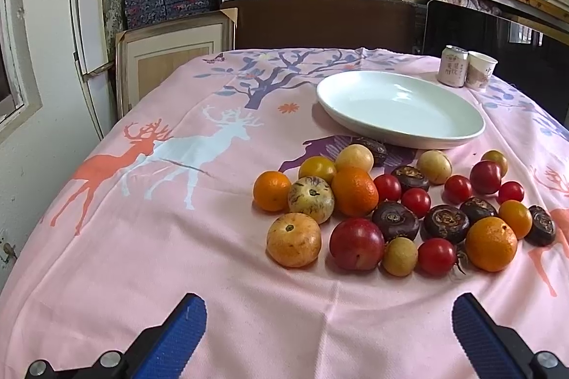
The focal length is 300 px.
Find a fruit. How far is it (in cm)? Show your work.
Pixel: (296, 234)
Edges: (266, 240), (321, 240)
Apparent size = 321 - 266 = 55 px
True size: about 4.1 cm
Depth = focal length * true size / apparent size = 300 * 4.1 / 55 = 22.4 cm
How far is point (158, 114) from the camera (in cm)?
41.8
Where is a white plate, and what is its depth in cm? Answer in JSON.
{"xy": [396, 108], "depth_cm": 45.3}
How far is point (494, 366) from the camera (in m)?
0.072
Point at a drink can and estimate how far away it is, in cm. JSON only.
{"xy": [453, 69], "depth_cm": 58.1}
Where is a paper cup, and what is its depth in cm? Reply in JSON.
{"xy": [480, 65], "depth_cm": 56.1}
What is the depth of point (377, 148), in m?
0.323
